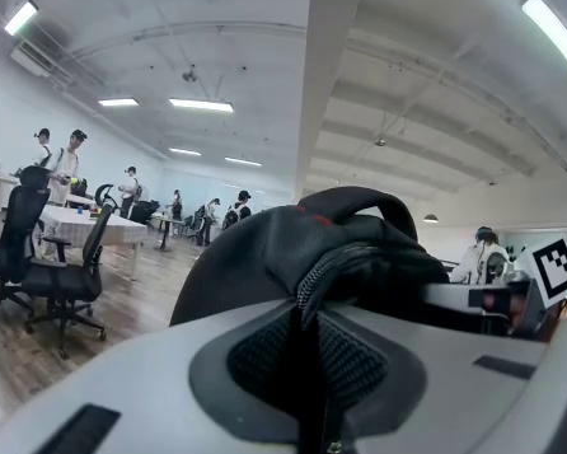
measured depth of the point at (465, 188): 4.89 m
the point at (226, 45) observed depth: 2.20 m
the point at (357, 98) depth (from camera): 2.76 m
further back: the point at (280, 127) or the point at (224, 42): The point at (280, 127)
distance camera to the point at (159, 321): 1.73 m
